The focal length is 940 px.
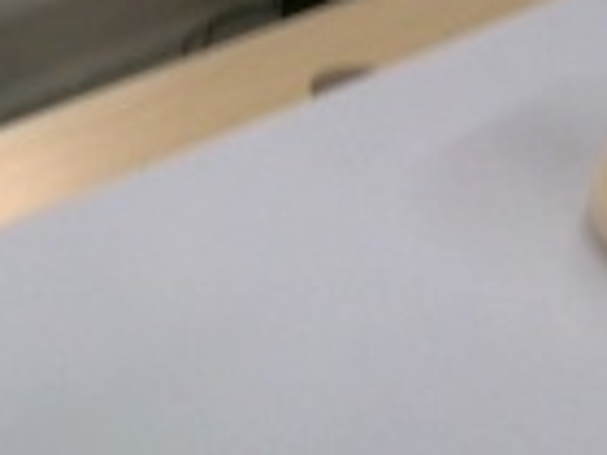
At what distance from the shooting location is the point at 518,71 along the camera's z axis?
1.690ft

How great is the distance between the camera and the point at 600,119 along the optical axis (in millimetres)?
482

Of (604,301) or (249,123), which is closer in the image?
(604,301)

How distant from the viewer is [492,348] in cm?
35.1

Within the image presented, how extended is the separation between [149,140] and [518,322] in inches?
8.35

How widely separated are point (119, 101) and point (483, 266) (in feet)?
0.75

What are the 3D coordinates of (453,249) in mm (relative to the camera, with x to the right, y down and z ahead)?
(58, 9, 395)

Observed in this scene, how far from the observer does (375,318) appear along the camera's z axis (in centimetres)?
35.9

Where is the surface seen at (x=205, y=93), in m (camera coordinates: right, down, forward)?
(-0.055, -0.074, 0.520)

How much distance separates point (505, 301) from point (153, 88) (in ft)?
0.80

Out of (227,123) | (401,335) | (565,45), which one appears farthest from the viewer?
(565,45)

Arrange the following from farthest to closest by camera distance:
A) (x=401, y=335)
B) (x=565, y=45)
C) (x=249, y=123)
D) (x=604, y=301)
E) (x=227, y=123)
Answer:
(x=565, y=45), (x=227, y=123), (x=249, y=123), (x=604, y=301), (x=401, y=335)

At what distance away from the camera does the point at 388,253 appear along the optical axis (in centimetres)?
39.0

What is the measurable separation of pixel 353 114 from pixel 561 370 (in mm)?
179

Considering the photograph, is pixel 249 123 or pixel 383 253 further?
pixel 249 123

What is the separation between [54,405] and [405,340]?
0.424 feet

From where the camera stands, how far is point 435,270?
38.4 centimetres

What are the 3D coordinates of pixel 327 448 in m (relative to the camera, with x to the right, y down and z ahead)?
(0.007, 0.072, 0.308)

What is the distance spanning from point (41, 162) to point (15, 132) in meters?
0.04

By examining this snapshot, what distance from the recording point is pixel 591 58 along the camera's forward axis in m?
0.53

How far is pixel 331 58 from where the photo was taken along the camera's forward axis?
558mm

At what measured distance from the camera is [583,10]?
577 mm
